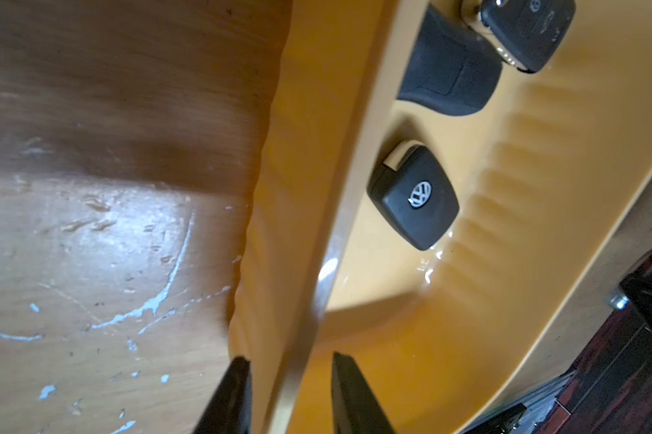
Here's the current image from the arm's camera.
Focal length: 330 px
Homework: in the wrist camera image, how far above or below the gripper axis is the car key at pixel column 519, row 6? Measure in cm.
I'd say 9.0 centimeters up.

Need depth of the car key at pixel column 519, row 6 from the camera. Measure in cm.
Close to 13.1 centimeters.

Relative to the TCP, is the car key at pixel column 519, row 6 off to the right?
Yes

